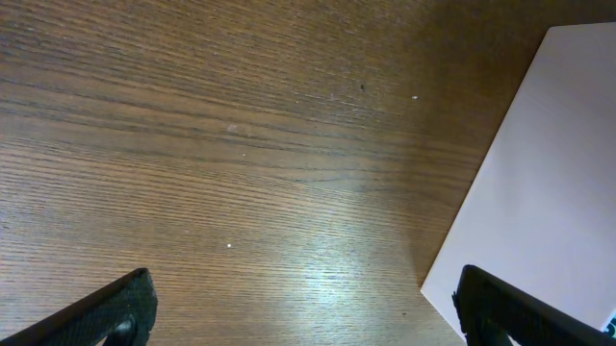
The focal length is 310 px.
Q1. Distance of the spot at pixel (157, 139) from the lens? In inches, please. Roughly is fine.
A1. Estimated at 6 inches.

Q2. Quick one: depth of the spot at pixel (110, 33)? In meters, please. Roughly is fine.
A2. That's 0.12 meters.

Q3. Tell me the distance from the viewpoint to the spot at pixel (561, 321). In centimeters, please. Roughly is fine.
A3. 6 centimeters, roughly.

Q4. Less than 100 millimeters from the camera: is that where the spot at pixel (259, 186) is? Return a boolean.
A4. False

